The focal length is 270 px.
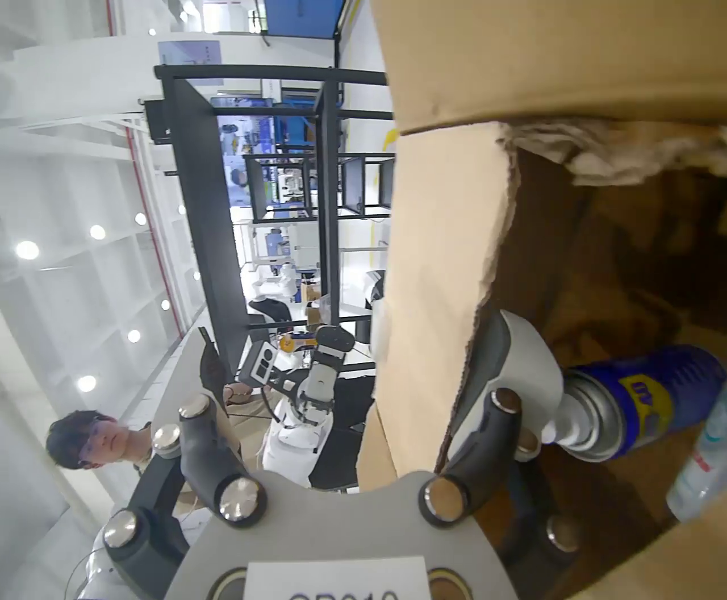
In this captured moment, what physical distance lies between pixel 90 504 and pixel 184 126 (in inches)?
135.76

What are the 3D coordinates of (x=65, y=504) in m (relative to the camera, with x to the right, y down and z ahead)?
(-2.541, 1.829, 2.157)

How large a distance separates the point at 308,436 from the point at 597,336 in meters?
0.441

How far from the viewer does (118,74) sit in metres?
2.377

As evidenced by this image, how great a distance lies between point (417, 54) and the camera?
10.3 centimetres

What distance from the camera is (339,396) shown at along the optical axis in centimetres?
86.4

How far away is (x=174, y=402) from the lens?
0.083m

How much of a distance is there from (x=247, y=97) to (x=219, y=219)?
247.3cm

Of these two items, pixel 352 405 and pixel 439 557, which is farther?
pixel 352 405

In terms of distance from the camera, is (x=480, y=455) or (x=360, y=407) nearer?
(x=480, y=455)

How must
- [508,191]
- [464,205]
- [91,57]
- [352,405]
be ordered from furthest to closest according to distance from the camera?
[91,57]
[352,405]
[464,205]
[508,191]

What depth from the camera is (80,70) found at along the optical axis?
7.508 feet

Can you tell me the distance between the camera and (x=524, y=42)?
0.062 metres

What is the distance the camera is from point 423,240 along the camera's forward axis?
0.127 m

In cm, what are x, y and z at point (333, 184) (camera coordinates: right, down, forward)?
(-5.1, -26.1, 64.5)

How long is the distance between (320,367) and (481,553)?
36.2 centimetres

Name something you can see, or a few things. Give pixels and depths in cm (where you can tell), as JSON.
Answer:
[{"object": "clear bottle", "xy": [696, 476]}, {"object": "blue spray can", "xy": [631, 398], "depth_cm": 10.8}]

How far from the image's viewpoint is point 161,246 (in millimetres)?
4427
